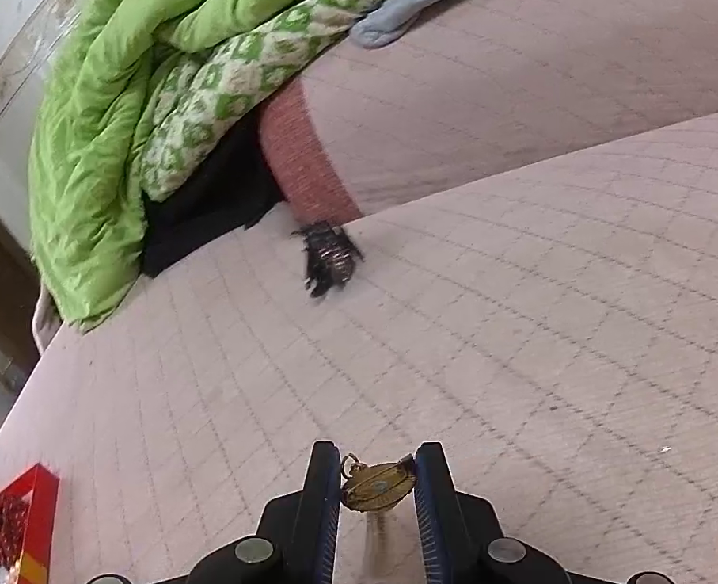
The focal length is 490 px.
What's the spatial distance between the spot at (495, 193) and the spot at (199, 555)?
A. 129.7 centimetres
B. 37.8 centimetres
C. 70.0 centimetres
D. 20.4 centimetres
B.
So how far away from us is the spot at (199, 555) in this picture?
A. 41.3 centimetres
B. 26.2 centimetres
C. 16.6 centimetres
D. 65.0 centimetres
B.
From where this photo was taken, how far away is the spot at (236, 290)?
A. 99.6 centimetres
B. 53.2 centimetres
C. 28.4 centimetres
B.
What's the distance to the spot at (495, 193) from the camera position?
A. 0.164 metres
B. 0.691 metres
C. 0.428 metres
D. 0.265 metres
C.
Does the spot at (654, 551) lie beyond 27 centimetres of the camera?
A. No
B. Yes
A.
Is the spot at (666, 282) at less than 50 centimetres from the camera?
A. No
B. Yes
B.
